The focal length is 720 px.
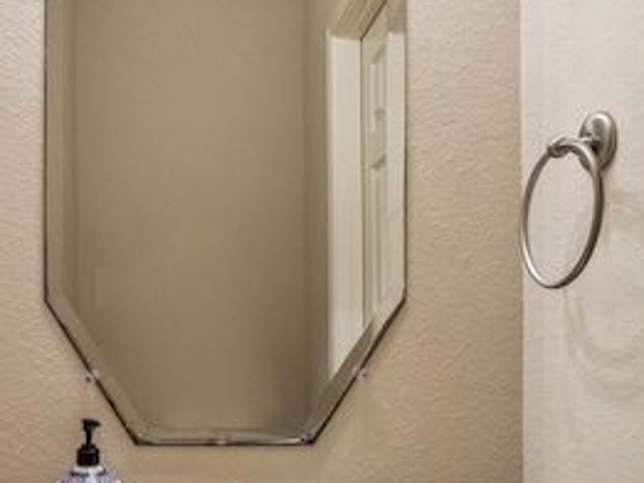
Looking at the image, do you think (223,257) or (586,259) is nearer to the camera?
(586,259)

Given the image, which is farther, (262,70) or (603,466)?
(262,70)

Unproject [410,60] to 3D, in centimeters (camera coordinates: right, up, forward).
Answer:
(11, 23, 101)

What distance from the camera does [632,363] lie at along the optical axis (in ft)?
2.54

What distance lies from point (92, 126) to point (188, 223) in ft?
0.59

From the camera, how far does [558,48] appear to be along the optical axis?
3.14ft

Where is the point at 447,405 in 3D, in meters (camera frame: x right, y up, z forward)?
(0.16, -0.22, 0.97)

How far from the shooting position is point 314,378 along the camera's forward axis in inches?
37.2

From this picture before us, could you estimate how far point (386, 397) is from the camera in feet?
3.13

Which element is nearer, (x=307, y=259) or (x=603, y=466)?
(x=603, y=466)

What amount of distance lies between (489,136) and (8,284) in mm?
662

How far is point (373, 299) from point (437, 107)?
10.6 inches

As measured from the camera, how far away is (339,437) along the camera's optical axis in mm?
938

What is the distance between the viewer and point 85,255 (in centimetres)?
91

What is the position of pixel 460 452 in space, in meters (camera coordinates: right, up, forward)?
(0.17, -0.28, 0.96)

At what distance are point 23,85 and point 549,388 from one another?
0.77 meters

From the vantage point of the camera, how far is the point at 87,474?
31.1 inches

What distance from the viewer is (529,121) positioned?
1.01 m

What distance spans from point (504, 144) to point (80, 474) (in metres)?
0.69

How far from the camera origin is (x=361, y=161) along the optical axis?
991 mm

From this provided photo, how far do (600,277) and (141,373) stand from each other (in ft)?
1.80
